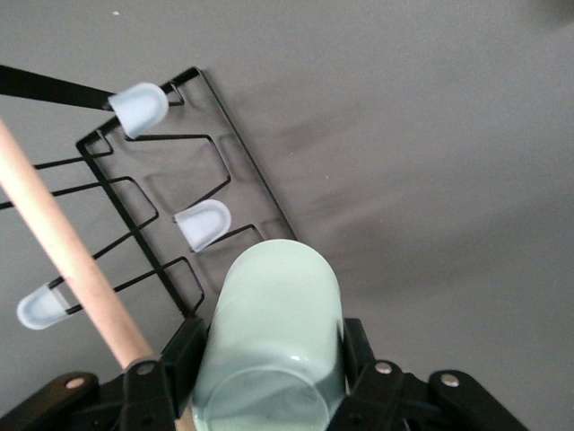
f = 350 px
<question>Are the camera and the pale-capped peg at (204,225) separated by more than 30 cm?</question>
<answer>No</answer>
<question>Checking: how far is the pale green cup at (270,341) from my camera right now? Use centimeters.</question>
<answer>12.5</answer>
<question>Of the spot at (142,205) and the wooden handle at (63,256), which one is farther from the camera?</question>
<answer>spot at (142,205)</answer>
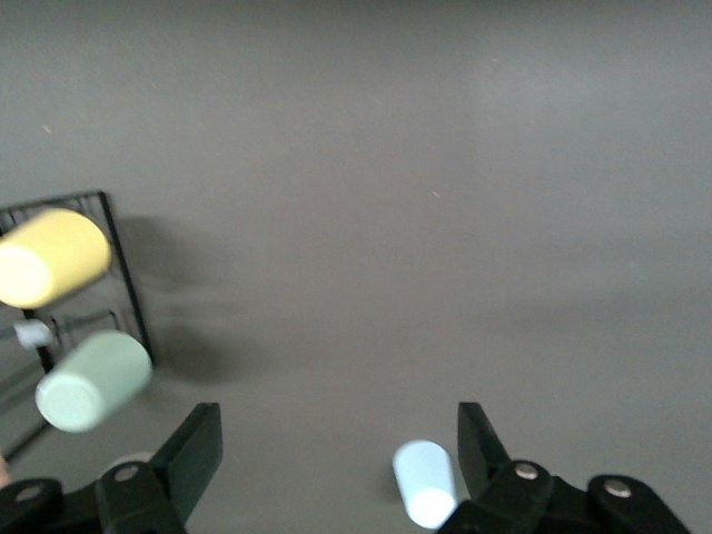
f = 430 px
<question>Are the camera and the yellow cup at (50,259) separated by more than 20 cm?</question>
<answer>Yes</answer>
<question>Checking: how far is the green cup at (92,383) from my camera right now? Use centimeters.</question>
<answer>40.4</answer>
